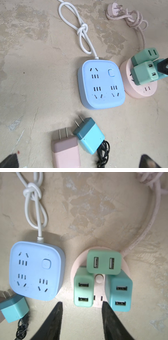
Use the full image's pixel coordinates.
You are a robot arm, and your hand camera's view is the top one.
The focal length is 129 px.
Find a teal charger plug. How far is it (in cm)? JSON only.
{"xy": [89, 137], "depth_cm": 22.8}
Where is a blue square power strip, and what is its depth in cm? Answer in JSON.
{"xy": [101, 85], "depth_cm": 26.7}
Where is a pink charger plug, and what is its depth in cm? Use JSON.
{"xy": [65, 155], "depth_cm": 20.5}
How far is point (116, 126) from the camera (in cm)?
28.5
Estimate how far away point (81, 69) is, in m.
0.270
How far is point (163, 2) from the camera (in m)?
0.568
